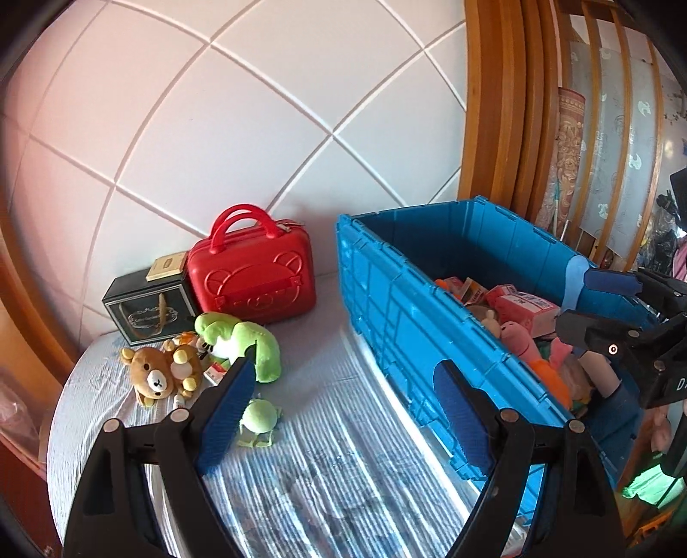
Prompt: In this picture, how far from the camera is point (369, 262), in centimetres?
Response: Point (369, 262) has a depth from the camera of 39.0 centimeters.

Prompt: When you look at this picture and think about how far things are from the camera, which would you say is nearer, point (515, 193) or point (138, 241)?
Response: Of point (138, 241) and point (515, 193), the one nearer the lens is point (138, 241).

Prompt: Which has the larger depth value, point (414, 402) or point (281, 410)?
Response: Of point (414, 402) and point (281, 410), the one with the larger depth is point (281, 410).

Prompt: please estimate depth for point (256, 124)
I need it in centimetres.
Response: Looking through the camera, point (256, 124) is about 52.6 centimeters away.

Prompt: In this photo, does point (526, 406) lie less than 9 centimeters from the point the shot was taken from?
Response: no

